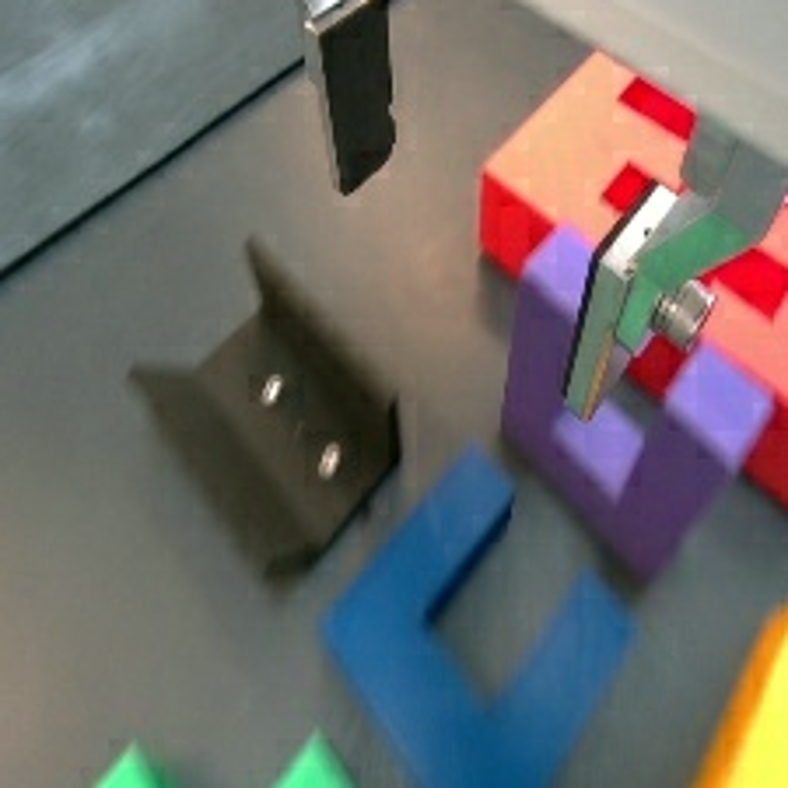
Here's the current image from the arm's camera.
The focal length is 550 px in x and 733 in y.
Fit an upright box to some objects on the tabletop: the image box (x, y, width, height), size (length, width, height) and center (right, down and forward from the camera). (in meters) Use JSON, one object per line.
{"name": "purple U-shaped block", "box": [501, 228, 273, 350], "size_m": [0.098, 0.035, 0.100], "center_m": [0.099, 0.007, 0.248]}
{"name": "black metal bracket", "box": [133, 242, 266, 336], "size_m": [0.118, 0.083, 0.048], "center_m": [-0.067, 0.005, 0.295]}

